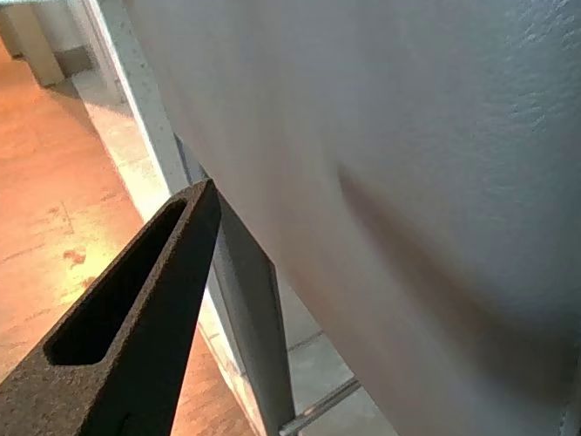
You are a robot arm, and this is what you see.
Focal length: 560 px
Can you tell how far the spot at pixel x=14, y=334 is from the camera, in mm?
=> About 1003 millimeters.
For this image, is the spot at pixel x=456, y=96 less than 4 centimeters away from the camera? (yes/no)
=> No.
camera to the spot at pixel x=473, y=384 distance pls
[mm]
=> About 120 millimeters.
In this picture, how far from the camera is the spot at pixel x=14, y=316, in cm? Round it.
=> About 104 centimeters.
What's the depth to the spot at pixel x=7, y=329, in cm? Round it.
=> About 101 centimeters.
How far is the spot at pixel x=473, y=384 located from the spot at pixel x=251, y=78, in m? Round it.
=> About 0.12 meters.
